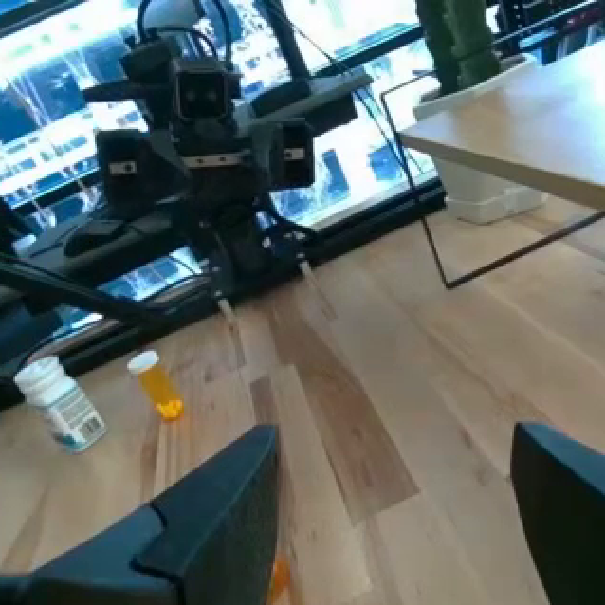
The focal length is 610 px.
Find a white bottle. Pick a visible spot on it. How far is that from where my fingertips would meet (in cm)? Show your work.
Where the fingertips would meet: pixel (409, 448), depth: about 10.9 cm
White bottle: pixel (52, 389), depth: about 53.3 cm
Ahead = object depth - fingertip depth = 53.3 - 10.9 = 42.4 cm
Right of the fingertips: about -27.1 cm
Down from the fingertips: about 2.2 cm
Straight-line distance = sqrt(ahead^2 + right^2 + down^2) = sqrt(42.4^2 + (-27.1)^2 + 2.2^2) = 50.4 cm
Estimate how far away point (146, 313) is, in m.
0.736
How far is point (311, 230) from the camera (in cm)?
76.2
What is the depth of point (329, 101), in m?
1.094
